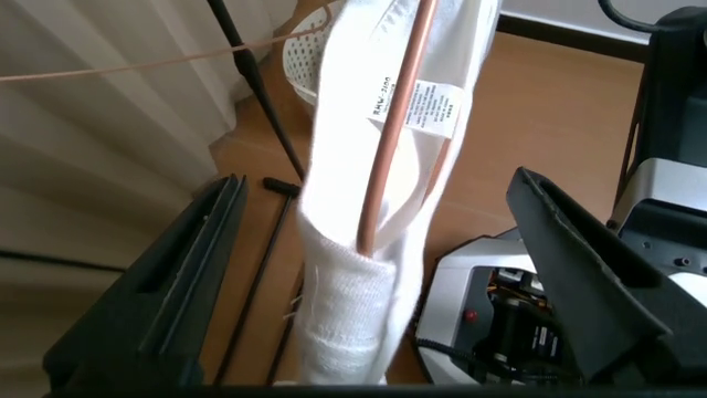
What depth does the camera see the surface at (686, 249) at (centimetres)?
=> approximately 37.6 centimetres
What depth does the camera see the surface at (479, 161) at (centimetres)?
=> approximately 139.0 centimetres
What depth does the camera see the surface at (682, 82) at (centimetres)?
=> approximately 40.6 centimetres
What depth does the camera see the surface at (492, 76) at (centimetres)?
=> approximately 149.8 centimetres
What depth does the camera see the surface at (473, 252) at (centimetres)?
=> approximately 101.2 centimetres
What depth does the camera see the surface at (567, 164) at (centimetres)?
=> approximately 135.2 centimetres
